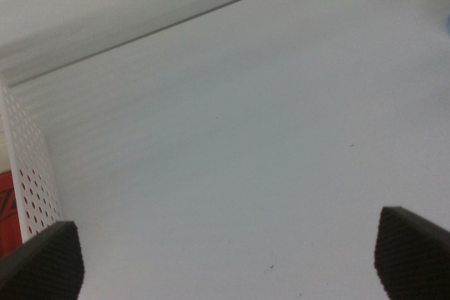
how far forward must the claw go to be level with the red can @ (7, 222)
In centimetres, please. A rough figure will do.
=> 25 centimetres
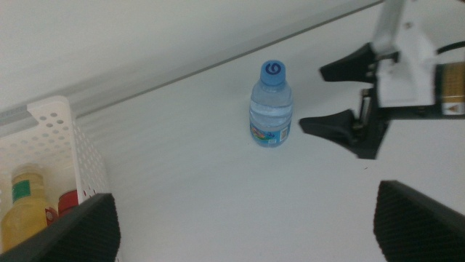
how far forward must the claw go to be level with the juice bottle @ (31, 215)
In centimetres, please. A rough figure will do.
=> 28 centimetres
